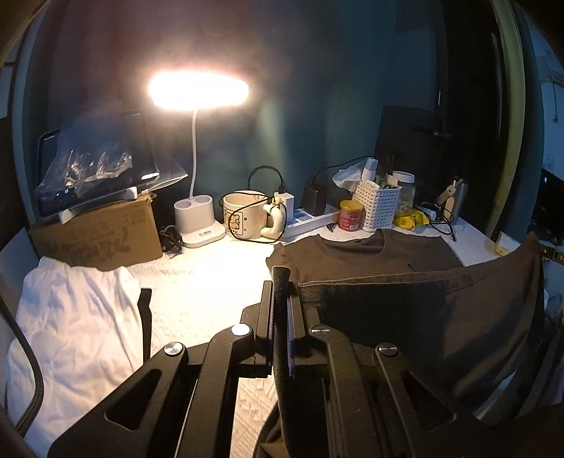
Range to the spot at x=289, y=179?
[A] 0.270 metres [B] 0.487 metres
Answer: [B] 0.487 metres
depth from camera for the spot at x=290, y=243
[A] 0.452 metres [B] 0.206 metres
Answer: [A] 0.452 metres
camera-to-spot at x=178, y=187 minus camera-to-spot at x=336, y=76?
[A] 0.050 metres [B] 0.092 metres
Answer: [B] 0.092 metres
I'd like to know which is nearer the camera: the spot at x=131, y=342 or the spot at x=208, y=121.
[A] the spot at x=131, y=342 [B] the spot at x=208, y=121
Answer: [A] the spot at x=131, y=342
